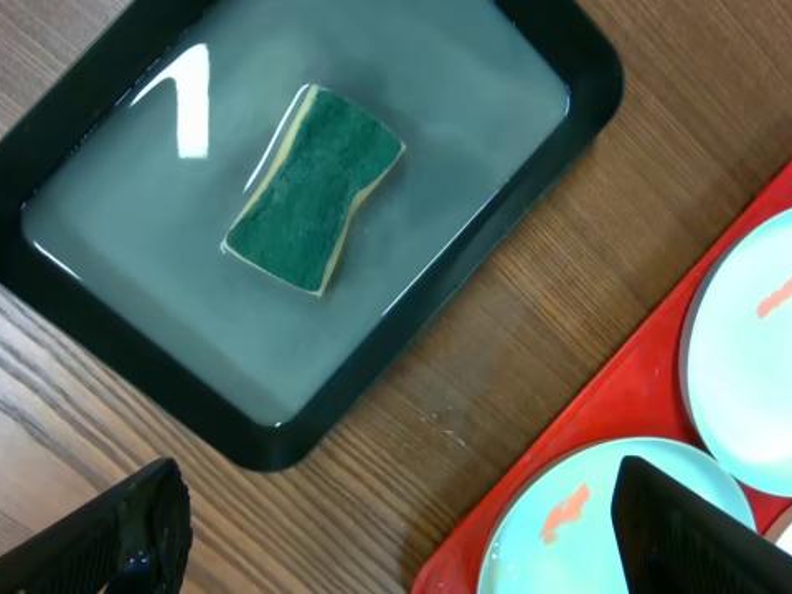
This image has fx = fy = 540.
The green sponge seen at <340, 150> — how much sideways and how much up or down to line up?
Just 28 mm left and 24 mm up.
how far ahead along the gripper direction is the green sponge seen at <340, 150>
185 mm more.
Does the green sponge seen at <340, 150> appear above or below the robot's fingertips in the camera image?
The green sponge seen at <340, 150> appears above the robot's fingertips in the camera image.
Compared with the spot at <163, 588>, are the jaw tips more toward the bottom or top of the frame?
The jaw tips are closer to the top edge than the spot at <163, 588>.
